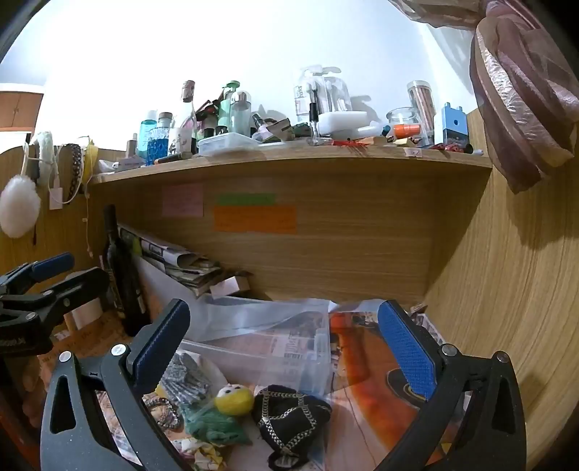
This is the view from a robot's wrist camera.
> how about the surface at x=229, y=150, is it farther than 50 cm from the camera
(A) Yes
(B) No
B
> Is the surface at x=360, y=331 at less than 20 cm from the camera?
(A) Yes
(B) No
B
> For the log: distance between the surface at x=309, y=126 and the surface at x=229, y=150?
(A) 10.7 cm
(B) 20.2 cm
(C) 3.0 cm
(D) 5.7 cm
A
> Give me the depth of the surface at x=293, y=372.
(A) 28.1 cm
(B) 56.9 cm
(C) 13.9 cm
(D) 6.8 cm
A
